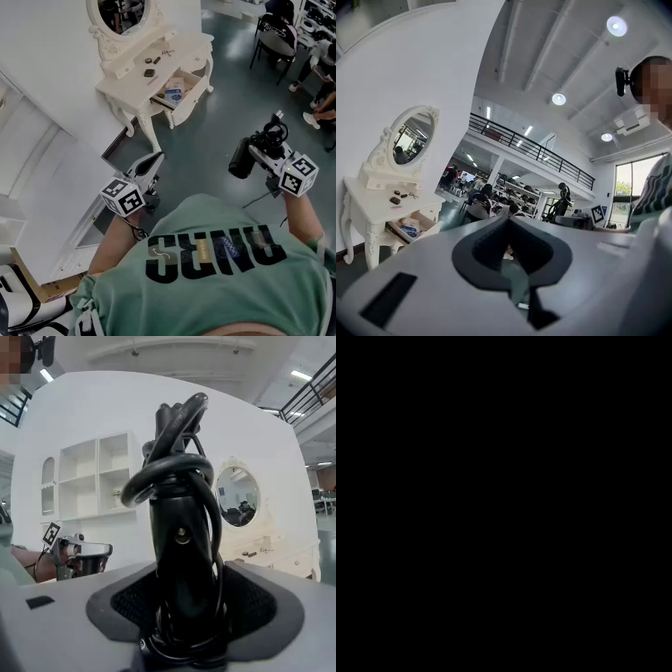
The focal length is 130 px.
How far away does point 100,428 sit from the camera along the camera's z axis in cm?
121.8

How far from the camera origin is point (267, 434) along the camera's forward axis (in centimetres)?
114.0

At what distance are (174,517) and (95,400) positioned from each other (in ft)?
6.087

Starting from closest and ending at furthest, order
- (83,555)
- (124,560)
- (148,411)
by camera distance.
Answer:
(83,555), (124,560), (148,411)

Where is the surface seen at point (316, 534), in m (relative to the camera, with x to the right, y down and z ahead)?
(1.752, 0.407, 1.031)

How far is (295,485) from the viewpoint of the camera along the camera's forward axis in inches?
42.56

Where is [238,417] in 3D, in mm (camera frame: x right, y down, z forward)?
(730, -944, 1177)

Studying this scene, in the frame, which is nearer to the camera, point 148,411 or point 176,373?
point 148,411

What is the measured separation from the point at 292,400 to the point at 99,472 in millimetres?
4825

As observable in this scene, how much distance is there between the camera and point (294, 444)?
1.126 m

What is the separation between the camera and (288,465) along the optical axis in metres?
1.102

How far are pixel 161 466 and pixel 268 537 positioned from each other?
1.220 metres

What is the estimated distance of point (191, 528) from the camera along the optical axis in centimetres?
8.3

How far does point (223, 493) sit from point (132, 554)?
93.9 centimetres

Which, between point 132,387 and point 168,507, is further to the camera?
point 132,387

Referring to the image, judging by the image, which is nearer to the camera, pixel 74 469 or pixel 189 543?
pixel 189 543

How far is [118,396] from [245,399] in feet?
16.533

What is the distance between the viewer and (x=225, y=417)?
3.884ft

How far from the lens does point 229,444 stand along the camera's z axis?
3.770 feet

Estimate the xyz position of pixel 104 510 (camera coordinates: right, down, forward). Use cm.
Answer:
(-49.4, 5.0, 102.9)

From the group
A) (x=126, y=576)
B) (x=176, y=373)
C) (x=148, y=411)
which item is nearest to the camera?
(x=126, y=576)

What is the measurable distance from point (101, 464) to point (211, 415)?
3.836 ft

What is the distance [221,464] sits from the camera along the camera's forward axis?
1142 millimetres
